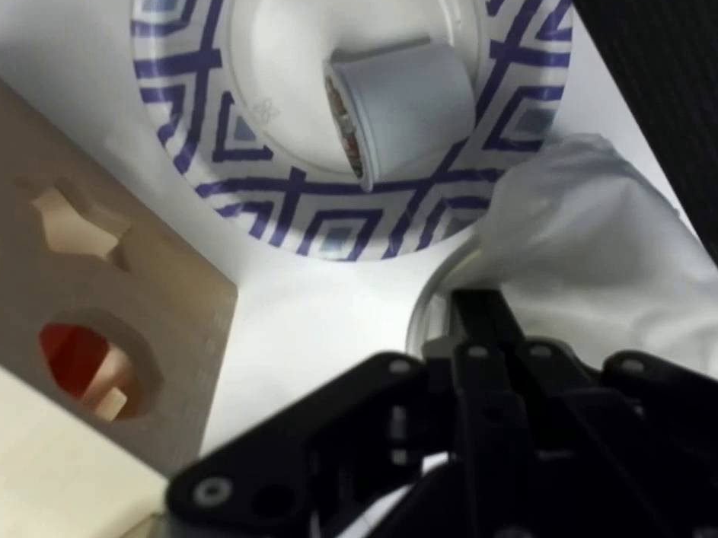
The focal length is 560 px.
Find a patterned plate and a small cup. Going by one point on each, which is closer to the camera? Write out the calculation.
Patterned plate: pixel (259, 173), depth ≈ 22.0 cm
Small cup: pixel (401, 93), depth ≈ 19.3 cm
Compare the depths: 19.3 < 22.0
Closer: small cup
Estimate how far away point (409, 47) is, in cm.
20.5
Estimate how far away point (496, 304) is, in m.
0.156
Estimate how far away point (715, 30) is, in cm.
101.1
